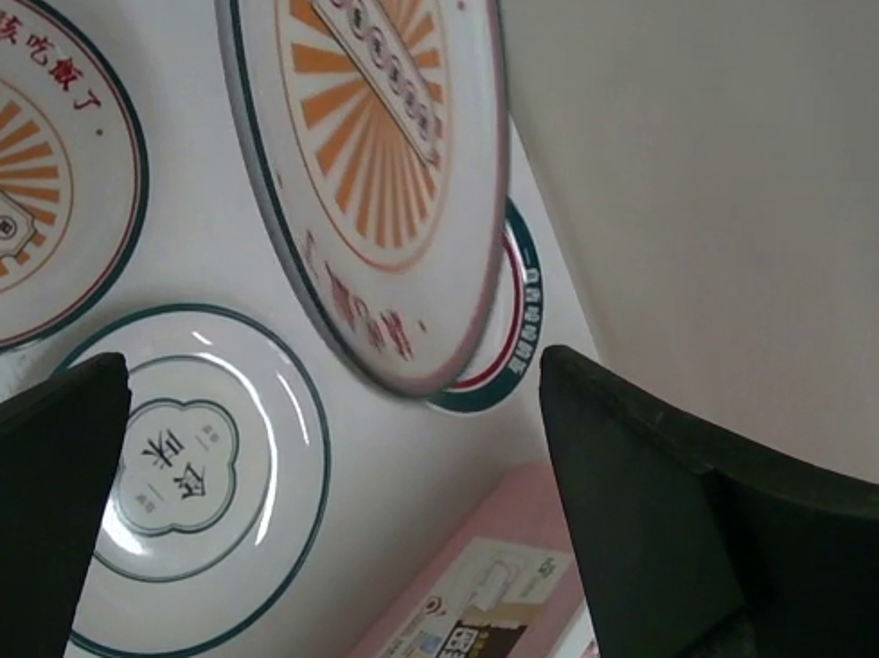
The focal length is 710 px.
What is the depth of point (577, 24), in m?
0.526
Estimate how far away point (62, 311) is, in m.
0.347
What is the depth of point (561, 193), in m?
0.602
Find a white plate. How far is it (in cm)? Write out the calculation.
Pixel: (216, 506)
Edge pixels: (192, 304), (206, 649)
Apparent size = sqrt((206 - 192)^2 + (649 - 304)^2) = 345 px
Real size ≈ 18.5 cm
Distance from the camera = focal length * real size / apparent size = 710 * 18.5 / 345 = 38.1 cm
